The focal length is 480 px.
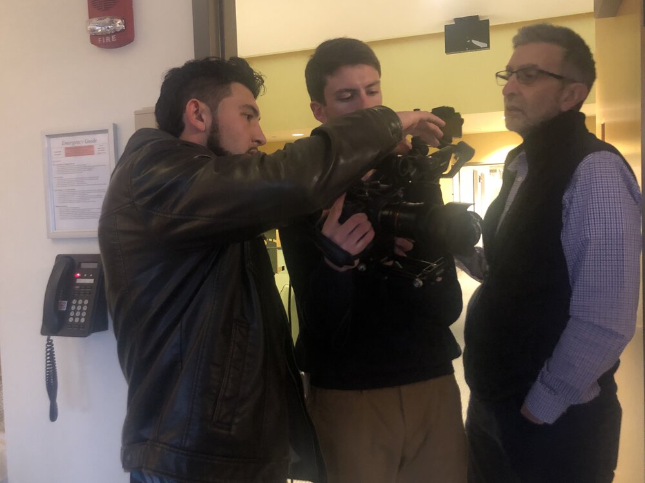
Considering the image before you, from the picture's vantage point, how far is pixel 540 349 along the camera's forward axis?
107cm

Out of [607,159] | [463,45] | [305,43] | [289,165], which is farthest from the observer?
[305,43]

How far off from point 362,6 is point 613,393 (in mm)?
3132

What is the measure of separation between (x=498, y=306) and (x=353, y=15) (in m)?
3.05

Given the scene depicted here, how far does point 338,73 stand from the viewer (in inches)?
42.3

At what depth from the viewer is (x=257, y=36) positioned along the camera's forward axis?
3865mm

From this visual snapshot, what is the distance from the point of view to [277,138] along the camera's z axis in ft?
17.2

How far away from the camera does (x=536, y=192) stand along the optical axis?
108 centimetres

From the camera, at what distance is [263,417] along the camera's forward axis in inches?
31.2

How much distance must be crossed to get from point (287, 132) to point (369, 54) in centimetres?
380

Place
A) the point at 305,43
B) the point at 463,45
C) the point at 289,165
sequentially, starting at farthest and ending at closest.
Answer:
the point at 305,43 → the point at 463,45 → the point at 289,165

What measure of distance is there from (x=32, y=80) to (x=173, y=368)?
41.3 inches

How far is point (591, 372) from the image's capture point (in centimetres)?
96

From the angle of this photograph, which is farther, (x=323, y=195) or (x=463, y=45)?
(x=463, y=45)

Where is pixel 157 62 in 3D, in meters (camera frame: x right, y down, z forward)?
(-0.43, -0.46, 1.23)

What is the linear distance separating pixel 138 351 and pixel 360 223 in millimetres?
437

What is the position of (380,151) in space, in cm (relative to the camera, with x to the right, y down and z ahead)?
(9, -14, 75)

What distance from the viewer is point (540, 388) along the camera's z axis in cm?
102

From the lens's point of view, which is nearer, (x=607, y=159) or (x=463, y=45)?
(x=607, y=159)

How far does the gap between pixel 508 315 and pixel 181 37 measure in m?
1.05

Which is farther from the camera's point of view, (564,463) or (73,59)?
(73,59)

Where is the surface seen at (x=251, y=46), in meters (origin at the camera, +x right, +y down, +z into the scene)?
(-0.61, -1.68, 4.09)

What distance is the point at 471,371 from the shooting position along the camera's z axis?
122 cm
